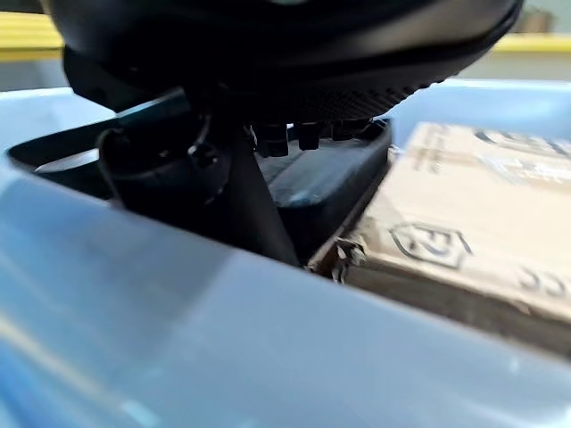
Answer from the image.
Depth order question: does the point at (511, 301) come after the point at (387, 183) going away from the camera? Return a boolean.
False
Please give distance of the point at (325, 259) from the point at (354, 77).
About 0.078 m
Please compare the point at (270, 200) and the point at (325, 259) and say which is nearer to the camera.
The point at (270, 200)
